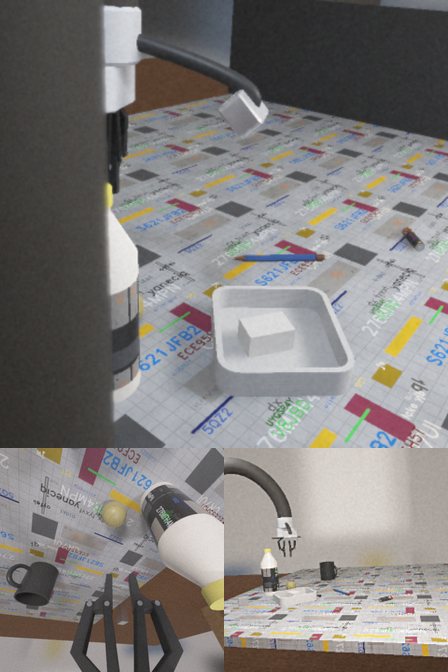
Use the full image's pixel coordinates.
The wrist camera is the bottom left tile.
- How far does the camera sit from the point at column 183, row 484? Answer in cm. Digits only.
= 20.3
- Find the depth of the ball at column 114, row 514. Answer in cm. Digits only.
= 19.3
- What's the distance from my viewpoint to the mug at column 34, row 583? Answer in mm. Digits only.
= 278
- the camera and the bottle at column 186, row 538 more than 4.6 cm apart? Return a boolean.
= True
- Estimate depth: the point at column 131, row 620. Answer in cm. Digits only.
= 259.7
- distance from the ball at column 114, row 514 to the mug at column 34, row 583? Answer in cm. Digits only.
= 23.5
